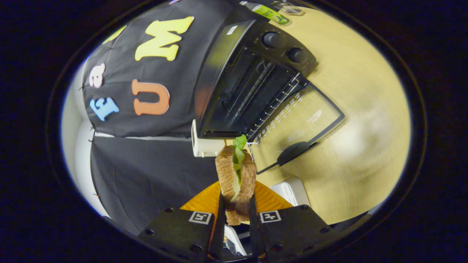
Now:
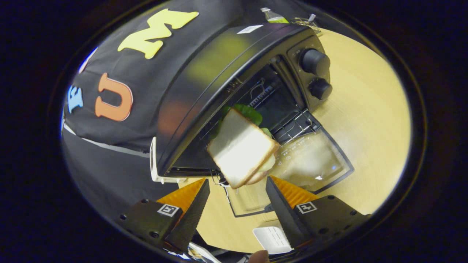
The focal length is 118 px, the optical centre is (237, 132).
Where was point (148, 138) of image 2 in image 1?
[188, 124]
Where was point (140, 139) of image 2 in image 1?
[181, 126]
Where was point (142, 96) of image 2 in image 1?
[177, 90]
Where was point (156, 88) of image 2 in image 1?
[187, 81]
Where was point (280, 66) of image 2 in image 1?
[253, 49]
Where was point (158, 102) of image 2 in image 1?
[192, 91]
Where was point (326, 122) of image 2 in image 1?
[319, 82]
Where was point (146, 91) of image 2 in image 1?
[178, 85]
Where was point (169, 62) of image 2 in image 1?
[190, 59]
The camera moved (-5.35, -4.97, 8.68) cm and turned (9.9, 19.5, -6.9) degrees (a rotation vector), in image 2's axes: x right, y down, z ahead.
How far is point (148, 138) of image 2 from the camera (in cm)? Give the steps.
Match in image 1: (188, 124)
Lens distortion: too large to triangulate
Depth ≈ 63.8 cm
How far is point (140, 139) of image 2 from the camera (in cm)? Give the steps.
Match in image 1: (181, 126)
Lens distortion: too large to triangulate
Depth ≈ 60.7 cm
